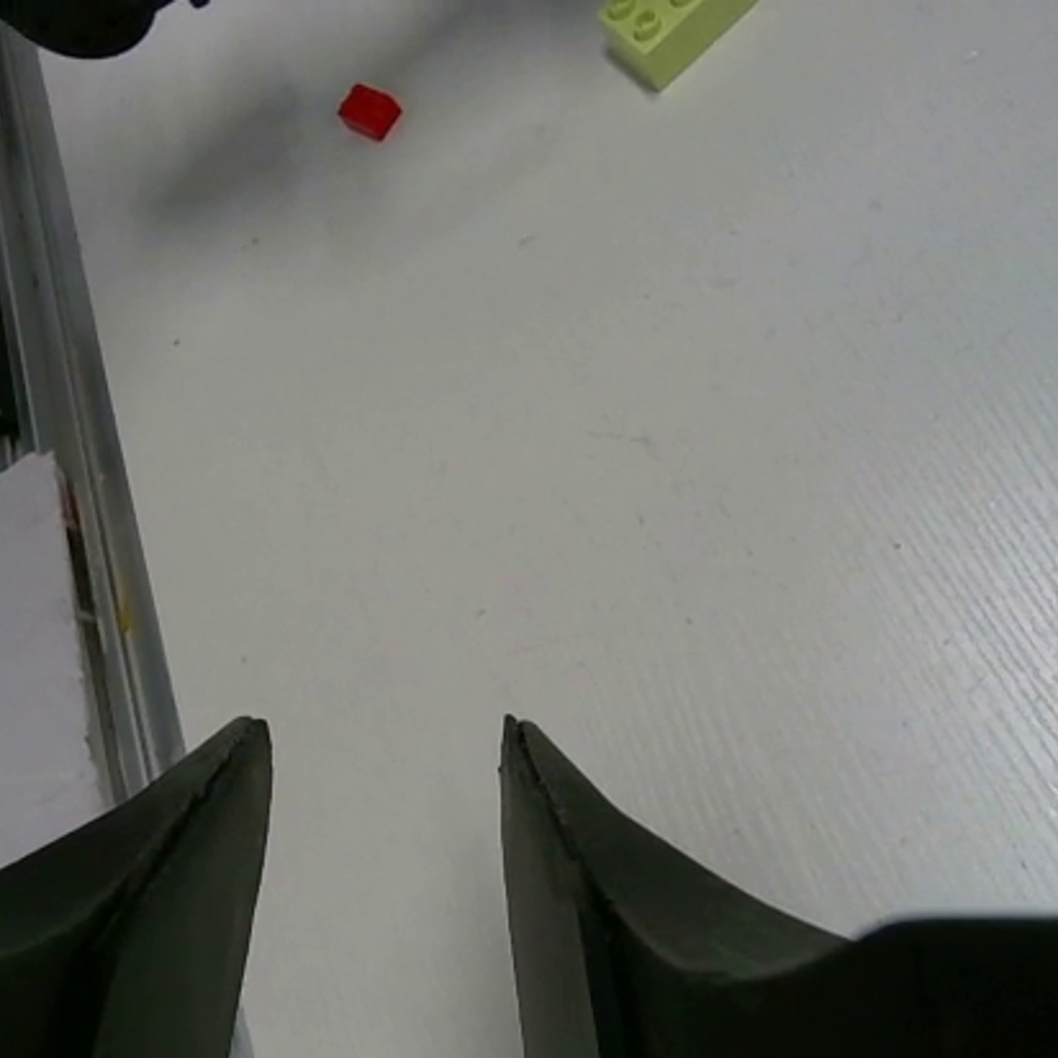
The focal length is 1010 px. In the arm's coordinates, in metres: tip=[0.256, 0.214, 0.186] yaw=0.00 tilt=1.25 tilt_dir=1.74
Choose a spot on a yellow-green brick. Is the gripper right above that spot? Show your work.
Yellow-green brick: pixel (645, 50)
Going straight down, the gripper lands at: (676, 854)
Offset right in the image ≈ 0.016 m (measured parallel to the ground, though from here the point appears left of the landing spot)
Offset up in the image ≈ 0.274 m
Image right, in the arm's axes = (cos(yaw), sin(yaw)) = (cos(0.00), sin(0.00)) = (1.000, 0.000)
Image up, in the arm's axes = (-sin(yaw), cos(yaw)) = (0.000, 1.000)
Move = offset right · image right + offset up · image up = 0.016 · (1.000, 0.000) + 0.274 · (0.000, 1.000) = (0.016, 0.274) m
New position = tip + move = (0.256, 0.214) + (0.016, 0.274) = (0.272, 0.488) m
Length of the move = √(0.016² + 0.274²) = 0.274 m
Lined up (within 0.02 m)? 0.274 ≥ 0.02, so no
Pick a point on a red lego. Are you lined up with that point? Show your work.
Red lego: pixel (371, 109)
Going straight down, the gripper lands at: (676, 854)
Offset right in the image ≈ -0.103 m
Offset up in the image ≈ 0.313 m
Image right, in the arm's axes = (cos(yaw), sin(yaw)) = (cos(0.00), sin(0.00)) = (1.000, 0.000)
Image up, in the arm's axes = (-sin(yaw), cos(yaw)) = (0.000, 1.000)
Move = offset right · image right + offset up · image up = -0.103 · (1.000, 0.000) + 0.313 · (0.000, 1.000) = (-0.103, 0.313) m
New position = tip + move = (0.256, 0.214) + (-0.103, 0.313) = (0.153, 0.527) m
Length of the move = √((-0.103)² + 0.313²) = 0.330 m
Lined up (within 0.02 m)? 0.330 ≥ 0.02, so no
